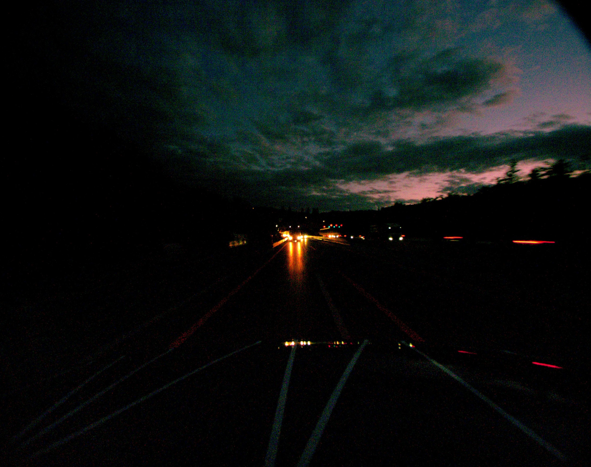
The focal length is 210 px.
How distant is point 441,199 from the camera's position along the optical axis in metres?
68.9

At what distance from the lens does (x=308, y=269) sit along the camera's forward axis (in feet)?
32.2

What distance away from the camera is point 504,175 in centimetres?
4619

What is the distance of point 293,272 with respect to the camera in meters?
9.09

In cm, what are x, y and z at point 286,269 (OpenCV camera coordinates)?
(-47, 161, 1004)

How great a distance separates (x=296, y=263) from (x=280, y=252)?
7.21 m

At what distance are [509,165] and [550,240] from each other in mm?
39088

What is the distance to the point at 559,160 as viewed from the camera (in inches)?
1454

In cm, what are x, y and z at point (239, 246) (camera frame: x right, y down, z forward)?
(-846, 161, 3052)

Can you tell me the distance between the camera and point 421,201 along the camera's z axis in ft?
237

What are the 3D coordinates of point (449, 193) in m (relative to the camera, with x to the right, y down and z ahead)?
(46.38, -12.73, 63.18)

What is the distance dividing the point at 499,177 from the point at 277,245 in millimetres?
54280

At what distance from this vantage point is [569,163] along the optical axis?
3416cm

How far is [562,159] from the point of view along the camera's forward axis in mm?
36817

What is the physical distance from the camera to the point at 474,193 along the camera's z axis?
57213mm
